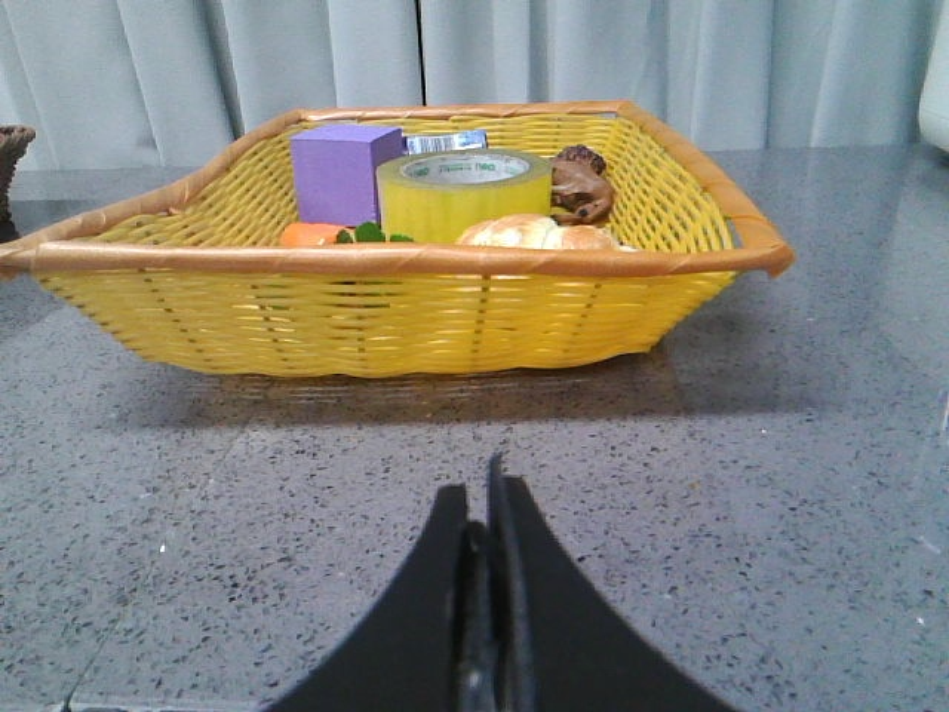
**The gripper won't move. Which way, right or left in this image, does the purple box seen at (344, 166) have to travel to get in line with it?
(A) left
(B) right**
(B) right

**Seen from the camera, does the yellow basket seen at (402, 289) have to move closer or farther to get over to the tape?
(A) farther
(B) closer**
(A) farther

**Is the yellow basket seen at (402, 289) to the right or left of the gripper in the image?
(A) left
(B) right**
(A) left

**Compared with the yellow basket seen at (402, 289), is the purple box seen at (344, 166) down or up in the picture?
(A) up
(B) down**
(A) up

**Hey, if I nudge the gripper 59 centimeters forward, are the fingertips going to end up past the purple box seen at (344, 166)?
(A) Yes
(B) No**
(A) Yes

